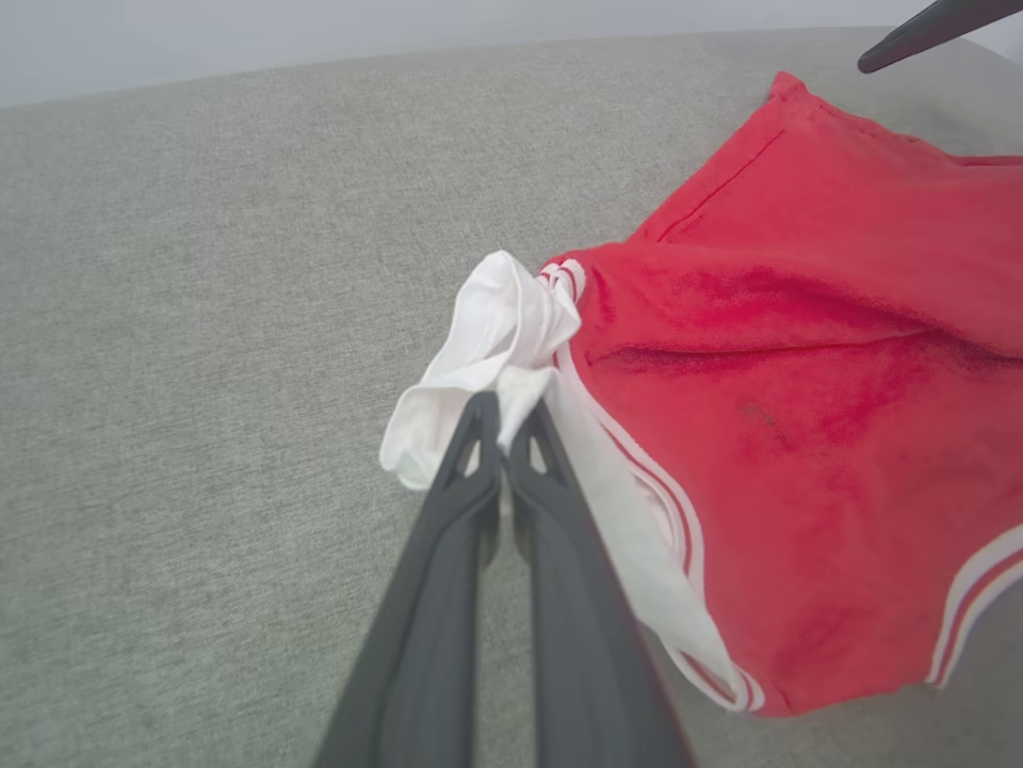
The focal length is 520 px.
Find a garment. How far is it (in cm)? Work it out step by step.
Location: (886, 358)
Opposite edges: (721, 147), (1017, 579)
Size in the image = √((1017 - 721)² + (579 - 147)²) = 524 px
Actual size ≈ 24.1 cm
Depth = focal length · actual size / size in the image = 520 · 24.1 / 524 = 23.9 cm
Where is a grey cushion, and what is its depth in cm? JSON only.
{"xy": [161, 262], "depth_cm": 22.4}
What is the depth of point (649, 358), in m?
0.21
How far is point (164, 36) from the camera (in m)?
0.45
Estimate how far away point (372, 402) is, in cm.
19.3
